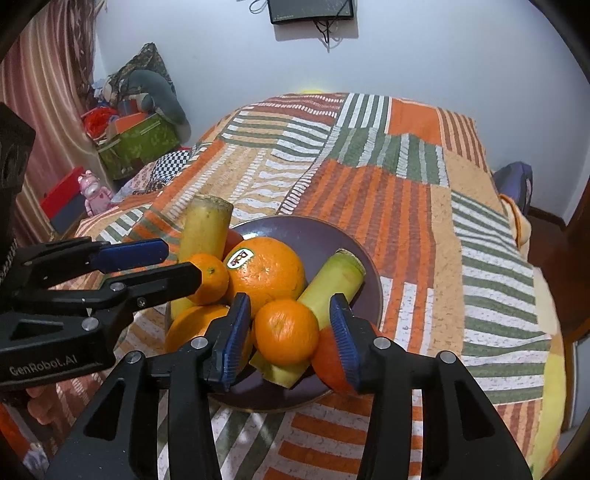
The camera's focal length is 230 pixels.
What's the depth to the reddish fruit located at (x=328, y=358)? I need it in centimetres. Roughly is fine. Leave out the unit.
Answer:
11
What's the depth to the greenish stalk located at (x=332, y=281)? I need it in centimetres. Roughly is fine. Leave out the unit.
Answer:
16
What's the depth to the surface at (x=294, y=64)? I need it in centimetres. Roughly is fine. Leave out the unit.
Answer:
89
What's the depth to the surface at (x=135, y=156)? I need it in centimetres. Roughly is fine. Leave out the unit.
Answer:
106
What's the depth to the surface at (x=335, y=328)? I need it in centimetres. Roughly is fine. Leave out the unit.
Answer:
10
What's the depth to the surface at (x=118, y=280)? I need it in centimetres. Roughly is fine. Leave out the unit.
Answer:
8
